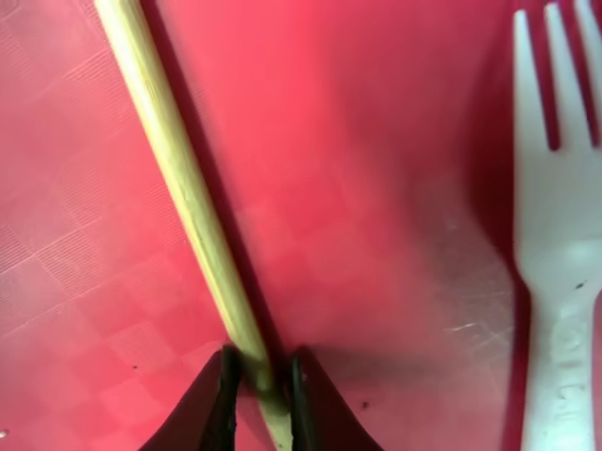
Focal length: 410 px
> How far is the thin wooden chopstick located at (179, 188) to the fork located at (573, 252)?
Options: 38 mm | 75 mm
75 mm
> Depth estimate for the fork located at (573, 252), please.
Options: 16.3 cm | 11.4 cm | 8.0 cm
8.0 cm
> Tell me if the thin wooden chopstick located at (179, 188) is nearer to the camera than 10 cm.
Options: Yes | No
Yes
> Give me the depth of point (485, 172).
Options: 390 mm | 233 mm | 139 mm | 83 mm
83 mm
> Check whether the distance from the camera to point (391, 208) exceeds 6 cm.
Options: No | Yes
Yes
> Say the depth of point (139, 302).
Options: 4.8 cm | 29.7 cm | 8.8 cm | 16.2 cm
8.8 cm
